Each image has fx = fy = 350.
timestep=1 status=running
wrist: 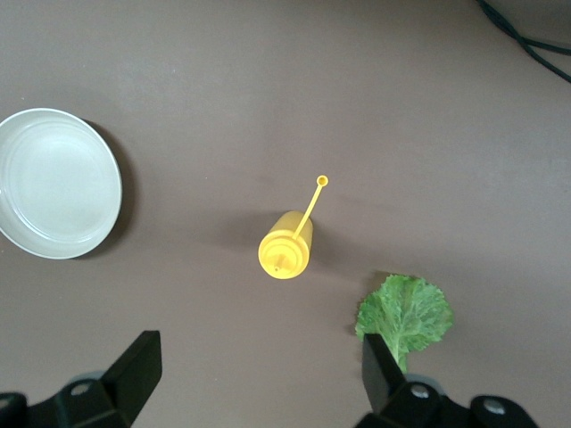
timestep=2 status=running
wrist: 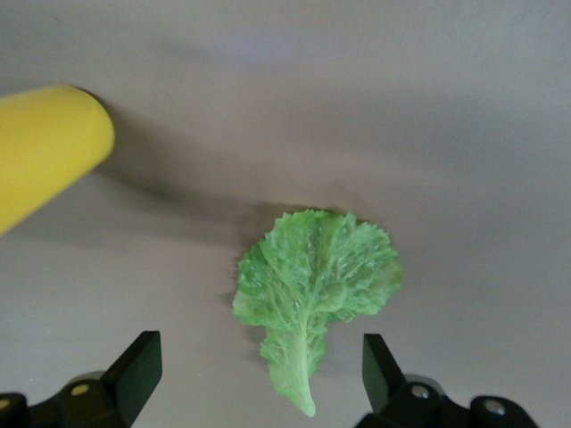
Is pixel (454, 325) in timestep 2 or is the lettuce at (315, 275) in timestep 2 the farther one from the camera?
It's pixel (454, 325) in timestep 2.
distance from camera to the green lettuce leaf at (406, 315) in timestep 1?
Around 442 millimeters.
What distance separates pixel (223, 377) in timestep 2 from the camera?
Looks like 319 millimeters.
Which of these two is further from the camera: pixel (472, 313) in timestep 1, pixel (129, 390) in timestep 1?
Pixel (472, 313) in timestep 1.
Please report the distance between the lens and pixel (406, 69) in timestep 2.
It's 195 millimeters away.
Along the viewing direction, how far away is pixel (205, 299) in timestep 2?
I'd say 273 millimeters.
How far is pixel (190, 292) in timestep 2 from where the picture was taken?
Depth: 270 millimeters.
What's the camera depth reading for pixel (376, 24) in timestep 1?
That's 411 millimeters.
